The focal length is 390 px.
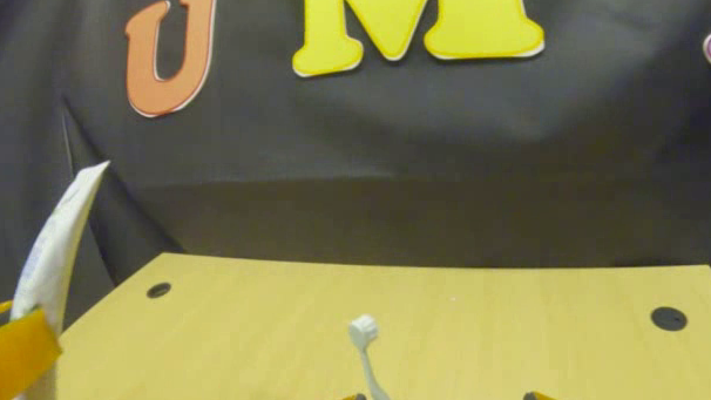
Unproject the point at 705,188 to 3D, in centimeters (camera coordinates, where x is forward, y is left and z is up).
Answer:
(35.8, -48.3, 3.7)

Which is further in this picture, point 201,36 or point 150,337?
point 201,36

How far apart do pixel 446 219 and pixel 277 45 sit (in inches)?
16.26

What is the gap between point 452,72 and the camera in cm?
46.7

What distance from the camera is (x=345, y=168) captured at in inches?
22.35

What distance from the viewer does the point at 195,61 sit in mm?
615

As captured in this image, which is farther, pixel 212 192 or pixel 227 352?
pixel 212 192

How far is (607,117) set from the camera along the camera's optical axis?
39.6 cm

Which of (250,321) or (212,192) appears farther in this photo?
(212,192)

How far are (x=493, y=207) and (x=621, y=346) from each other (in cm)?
27.9

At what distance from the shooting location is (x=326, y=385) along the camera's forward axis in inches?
13.80

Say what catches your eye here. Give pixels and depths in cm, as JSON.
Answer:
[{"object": "wooden desktop", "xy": [516, 358], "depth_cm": 33.6}, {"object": "black cloth wall", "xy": [516, 147], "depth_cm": 46.1}]

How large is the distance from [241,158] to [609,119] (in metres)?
0.573

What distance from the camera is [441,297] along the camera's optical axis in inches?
18.93

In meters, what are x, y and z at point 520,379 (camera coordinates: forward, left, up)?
(0.305, -0.155, -0.202)

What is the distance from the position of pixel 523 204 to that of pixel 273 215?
0.411m

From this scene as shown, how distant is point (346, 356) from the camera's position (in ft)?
1.302

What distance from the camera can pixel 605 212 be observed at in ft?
1.444
